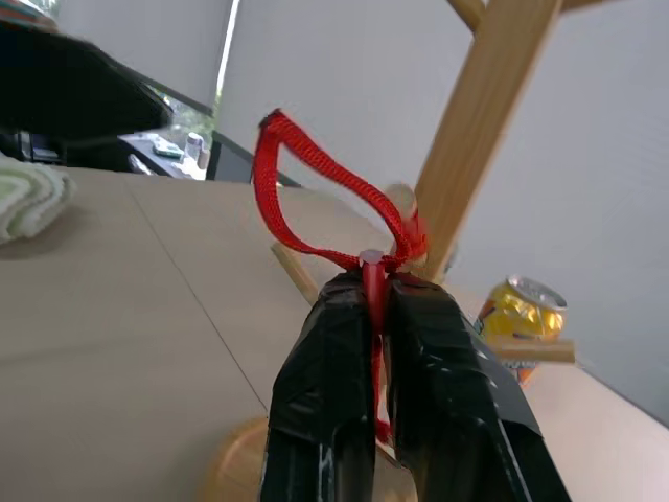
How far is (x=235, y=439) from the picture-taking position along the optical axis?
240 mm

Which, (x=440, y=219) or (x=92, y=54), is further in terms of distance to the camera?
(x=440, y=219)

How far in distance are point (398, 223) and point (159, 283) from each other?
34.3 cm

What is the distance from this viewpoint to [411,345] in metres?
0.07

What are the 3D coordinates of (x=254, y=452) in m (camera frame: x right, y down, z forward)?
(-0.043, 0.118, 0.240)

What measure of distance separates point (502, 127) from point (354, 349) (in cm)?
10.9

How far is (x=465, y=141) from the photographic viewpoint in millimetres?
142

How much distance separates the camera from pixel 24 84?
108 mm

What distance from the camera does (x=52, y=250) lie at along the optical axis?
39.1 centimetres

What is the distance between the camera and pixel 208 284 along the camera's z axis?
16.23 inches

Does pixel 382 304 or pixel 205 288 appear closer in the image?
pixel 382 304

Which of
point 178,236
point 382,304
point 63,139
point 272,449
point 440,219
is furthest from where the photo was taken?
point 178,236

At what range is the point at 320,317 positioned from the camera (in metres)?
0.07

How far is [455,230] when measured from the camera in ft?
0.47

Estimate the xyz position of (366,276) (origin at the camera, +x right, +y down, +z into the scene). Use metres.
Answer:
(0.008, 0.006, 0.091)

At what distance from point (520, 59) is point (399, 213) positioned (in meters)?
0.07

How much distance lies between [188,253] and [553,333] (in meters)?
0.37

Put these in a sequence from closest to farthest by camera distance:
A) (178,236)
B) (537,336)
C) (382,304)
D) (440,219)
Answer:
(382,304) < (440,219) < (537,336) < (178,236)

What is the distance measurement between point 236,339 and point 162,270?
122 mm

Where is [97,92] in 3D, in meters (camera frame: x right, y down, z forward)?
(-0.062, -0.042, 0.110)

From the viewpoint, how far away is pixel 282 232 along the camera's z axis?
99mm

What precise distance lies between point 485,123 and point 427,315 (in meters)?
0.09

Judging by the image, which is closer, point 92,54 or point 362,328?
point 362,328
